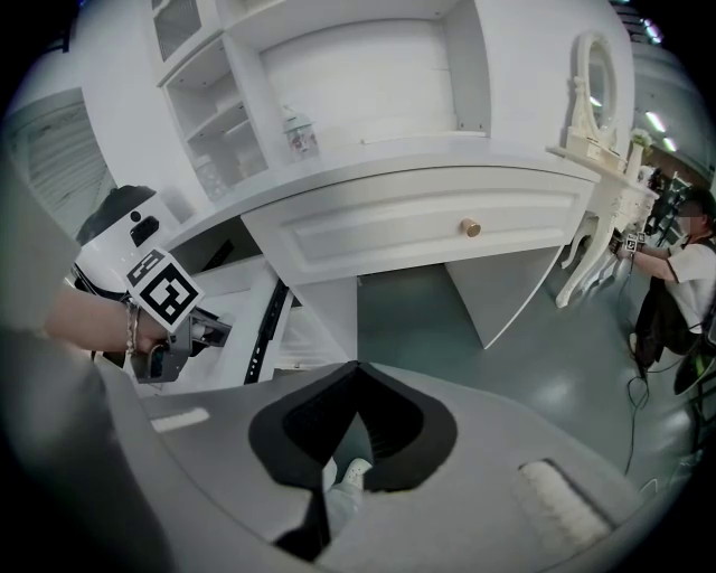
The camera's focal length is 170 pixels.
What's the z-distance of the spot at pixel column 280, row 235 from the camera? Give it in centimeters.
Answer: Its depth is about 21.9 cm.
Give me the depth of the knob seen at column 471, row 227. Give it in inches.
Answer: About 7.4 in from the camera.
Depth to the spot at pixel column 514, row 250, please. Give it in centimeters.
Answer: 23.6 cm, roughly.
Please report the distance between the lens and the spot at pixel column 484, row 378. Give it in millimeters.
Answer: Approximately 602 mm.
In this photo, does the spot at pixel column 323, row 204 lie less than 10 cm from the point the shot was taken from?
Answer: no
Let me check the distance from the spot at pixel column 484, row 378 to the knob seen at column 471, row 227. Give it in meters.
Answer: Just about 0.794 m.
